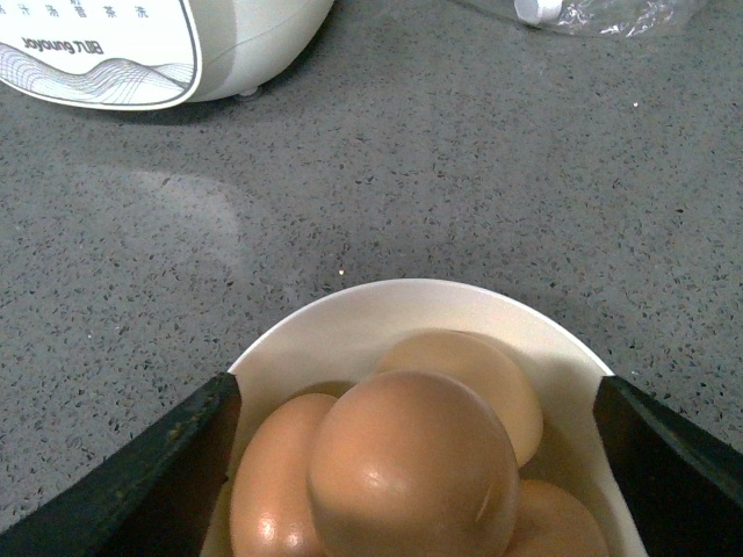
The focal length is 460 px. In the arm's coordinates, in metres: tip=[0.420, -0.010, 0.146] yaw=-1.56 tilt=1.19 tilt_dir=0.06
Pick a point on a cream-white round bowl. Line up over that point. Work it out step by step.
Cream-white round bowl: at (350, 306)
Spot straight below the gripper: (408, 387)
Error right in the picture ~ -0.018 m
Error up in the picture ~ 0.036 m
Picture right, in the arm's axes = (cos(yaw), sin(yaw)) = (cos(-1.56), sin(-1.56)) = (0.011, -1.000)
Picture up, in the arm's axes = (-sin(yaw), cos(yaw)) = (1.000, 0.011)
Move = error right * picture right + error up * picture up = -0.018 * (0.011, -1.000) + 0.036 * (1.000, 0.011) = (0.036, 0.018) m
Goal = tip + move = (0.420, -0.010) + (0.036, 0.018) = (0.456, 0.008) m
Length of the move = sqrt(0.036**2 + 0.018**2) = 0.040 m
Lined up before moving (within 0.02 m)? 0.040 >= 0.02, so no
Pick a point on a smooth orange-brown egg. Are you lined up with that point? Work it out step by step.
Smooth orange-brown egg: at (412, 465)
Spot straight below the gripper: (408, 387)
Error right in the picture ~ 0.001 m
Error up in the picture ~ -0.020 m
Picture right, in the arm's axes = (cos(yaw), sin(yaw)) = (cos(-1.56), sin(-1.56)) = (0.011, -1.000)
Picture up, in the arm's axes = (-sin(yaw), cos(yaw)) = (1.000, 0.011)
Move = error right * picture right + error up * picture up = 0.001 * (0.011, -1.000) + (-0.020) * (1.000, 0.011) = (-0.020, -0.001) m
Goal = tip + move = (0.420, -0.010) + (-0.020, -0.001) = (0.400, -0.011) m
Length of the move = sqrt((-0.020)**2 + (-0.001)**2) = 0.02002 m
Lined up (within 0.02 m)? 0.02002 >= 0.02, so no
